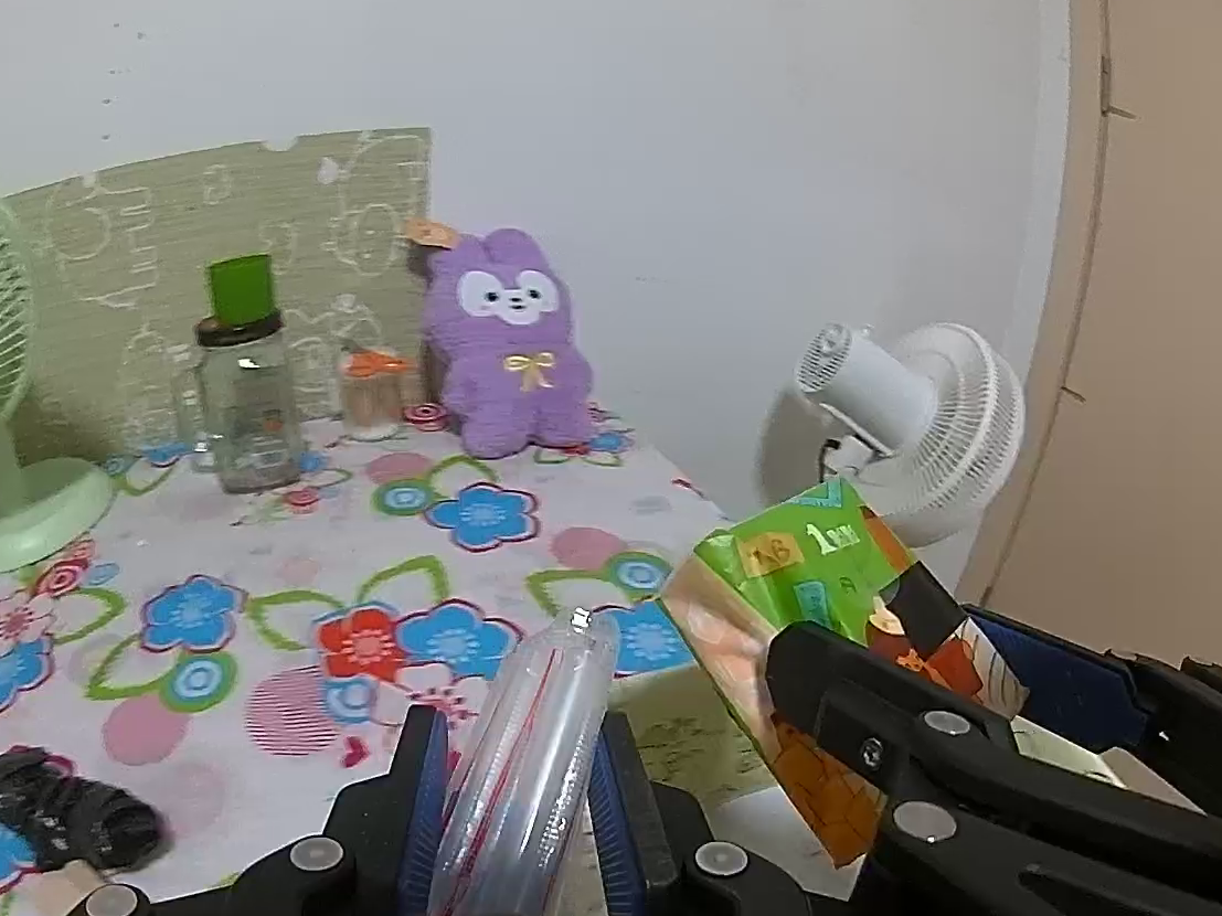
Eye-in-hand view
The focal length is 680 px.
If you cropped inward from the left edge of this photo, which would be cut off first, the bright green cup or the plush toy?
The bright green cup
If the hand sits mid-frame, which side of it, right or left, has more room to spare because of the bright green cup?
Right
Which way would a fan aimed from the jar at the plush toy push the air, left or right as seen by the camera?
Right
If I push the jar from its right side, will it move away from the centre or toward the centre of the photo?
Away from the centre
